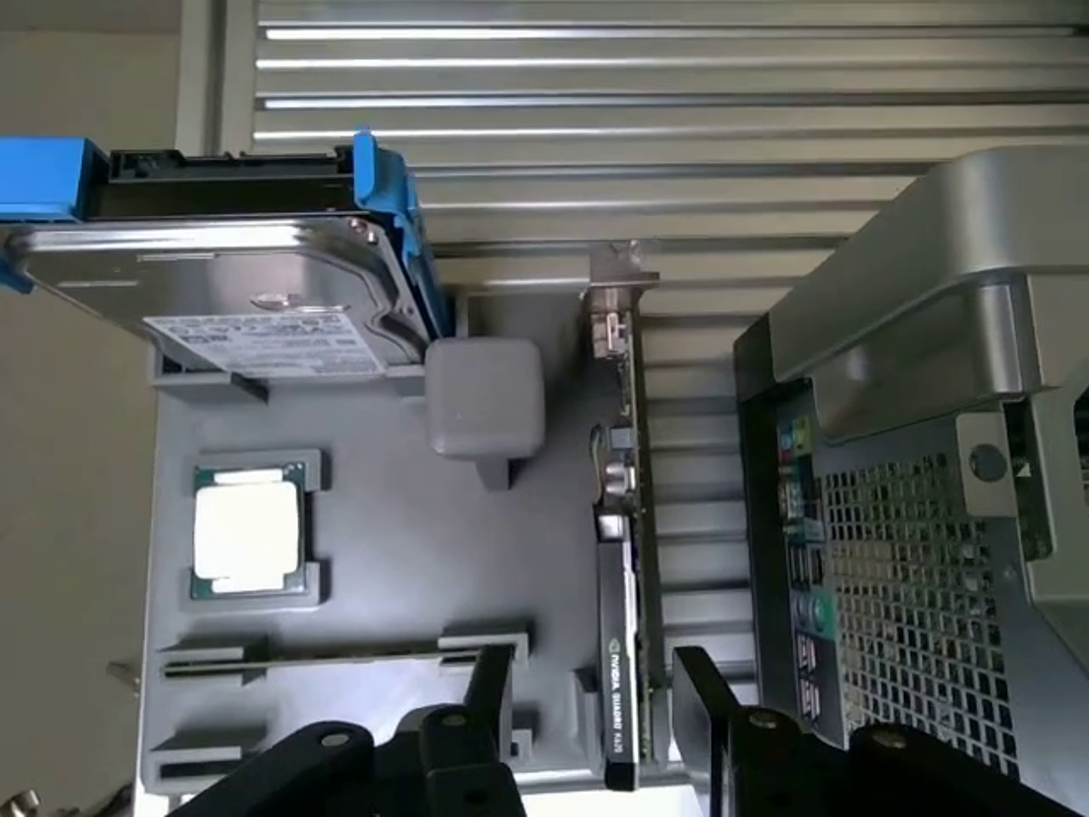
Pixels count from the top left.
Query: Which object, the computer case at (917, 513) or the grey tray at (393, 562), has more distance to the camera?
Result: The grey tray is the farther one.
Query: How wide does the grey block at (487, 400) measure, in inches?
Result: roughly 1.1 in
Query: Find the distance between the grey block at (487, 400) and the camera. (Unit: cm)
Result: Roughly 15.9 cm from the viewpoint.
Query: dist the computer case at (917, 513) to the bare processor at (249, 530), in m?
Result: They're about 0.242 m apart.
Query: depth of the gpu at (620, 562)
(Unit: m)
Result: Depth: 0.218 m.
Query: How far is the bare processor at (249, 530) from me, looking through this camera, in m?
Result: About 0.272 m from the camera.
